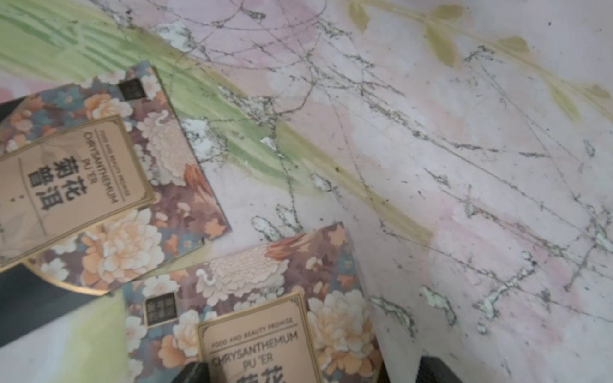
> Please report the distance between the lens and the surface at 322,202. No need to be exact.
The range from the camera to the surface at 322,202 is 13 cm.
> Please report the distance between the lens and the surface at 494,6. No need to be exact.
The range from the camera to the surface at 494,6 is 20 cm.
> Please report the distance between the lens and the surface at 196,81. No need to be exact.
The range from the camera to the surface at 196,81 is 14 cm.
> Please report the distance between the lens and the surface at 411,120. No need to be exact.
The range from the camera to the surface at 411,120 is 15 cm.
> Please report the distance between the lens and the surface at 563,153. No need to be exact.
The range from the camera to the surface at 563,153 is 16 cm.
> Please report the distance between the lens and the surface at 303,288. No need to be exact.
The range from the camera to the surface at 303,288 is 11 cm.
